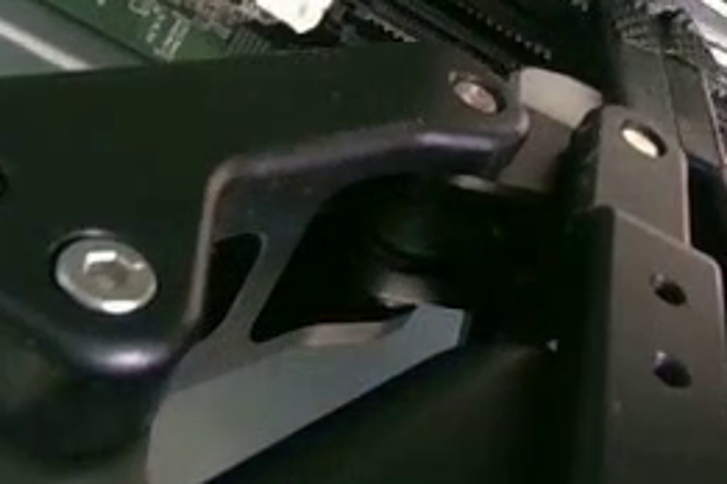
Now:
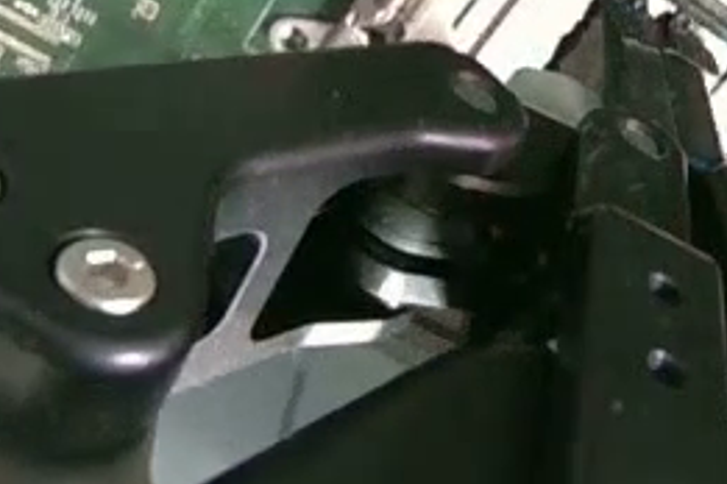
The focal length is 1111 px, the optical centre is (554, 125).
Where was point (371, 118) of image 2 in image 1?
on the gripper
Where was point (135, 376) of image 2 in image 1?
on the gripper
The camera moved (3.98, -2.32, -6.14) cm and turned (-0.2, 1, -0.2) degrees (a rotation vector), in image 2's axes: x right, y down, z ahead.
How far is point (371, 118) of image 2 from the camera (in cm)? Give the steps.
Same point in image 1: it moves with the camera, so can't triangulate
Depth: about 9.9 cm
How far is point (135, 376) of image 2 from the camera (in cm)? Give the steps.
Same point in image 1: it moves with the camera, so can't triangulate
Depth: about 6.7 cm
